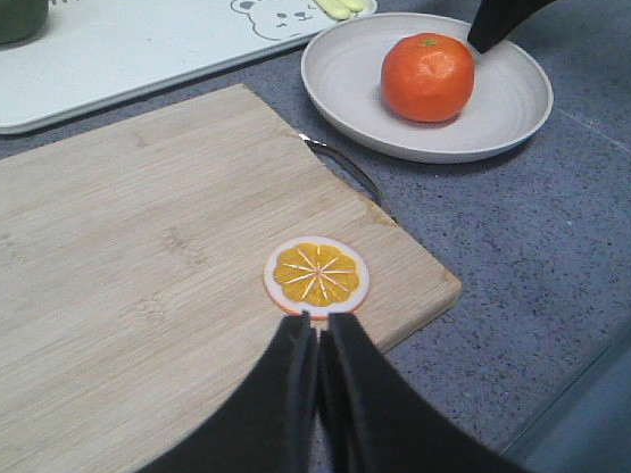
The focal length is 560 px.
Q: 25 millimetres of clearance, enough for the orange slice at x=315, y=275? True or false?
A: False.
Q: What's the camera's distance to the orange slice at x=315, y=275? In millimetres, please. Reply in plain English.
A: 305 millimetres, roughly.
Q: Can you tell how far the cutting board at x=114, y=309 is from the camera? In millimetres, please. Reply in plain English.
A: 290 millimetres, roughly.
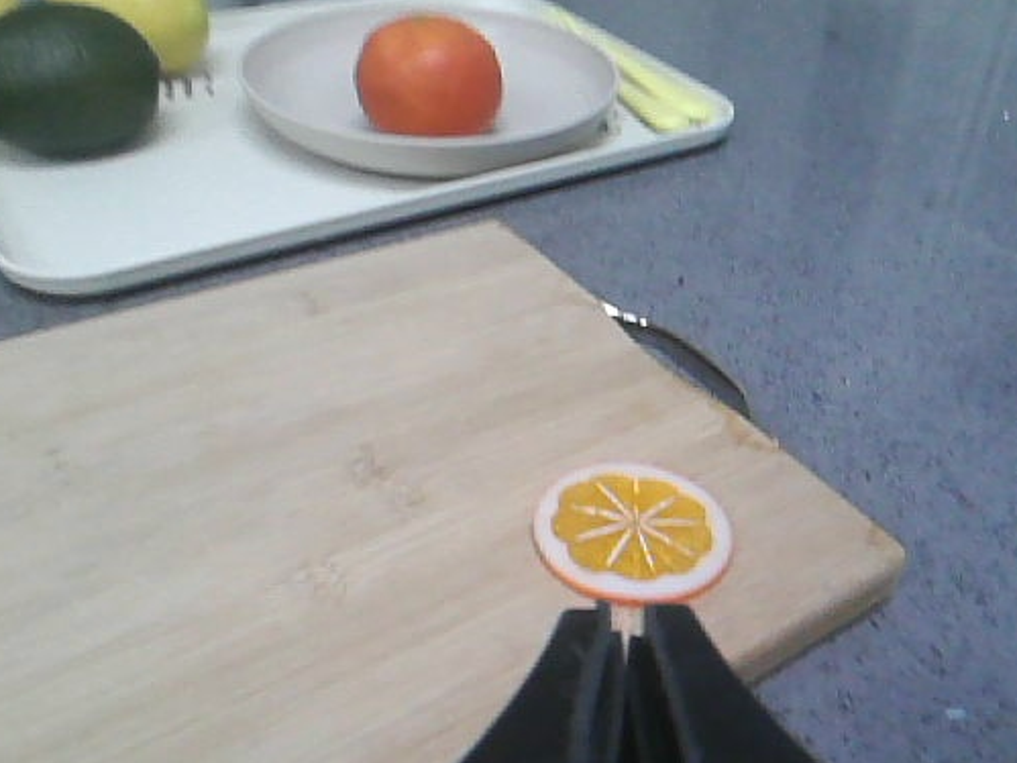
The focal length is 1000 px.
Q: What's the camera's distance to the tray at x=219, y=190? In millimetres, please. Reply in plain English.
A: 473 millimetres, roughly.
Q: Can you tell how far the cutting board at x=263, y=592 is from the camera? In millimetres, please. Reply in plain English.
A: 270 millimetres, roughly.
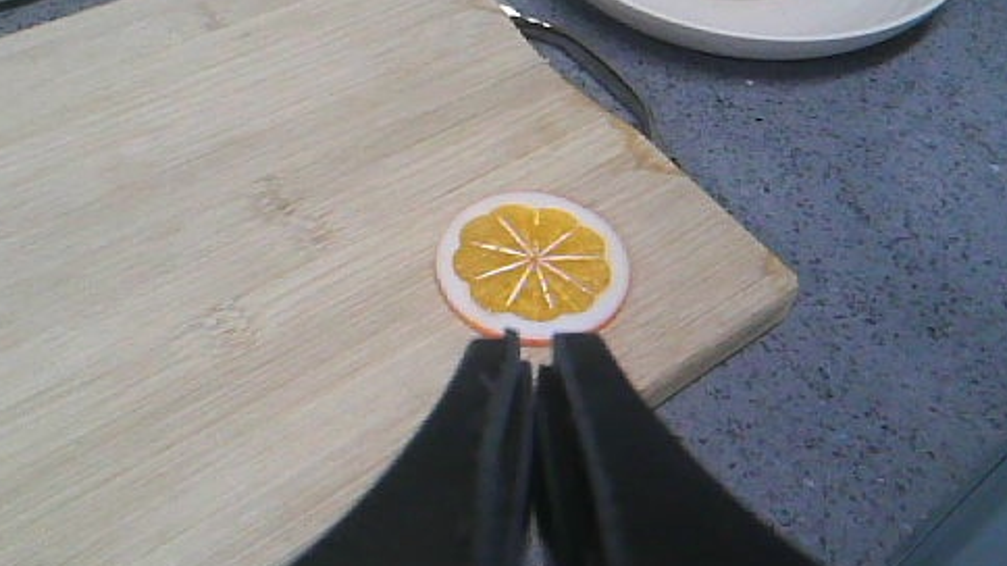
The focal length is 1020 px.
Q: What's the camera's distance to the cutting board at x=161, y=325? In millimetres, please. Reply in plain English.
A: 290 millimetres, roughly.
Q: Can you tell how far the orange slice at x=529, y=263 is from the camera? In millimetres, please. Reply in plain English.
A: 305 millimetres, roughly.
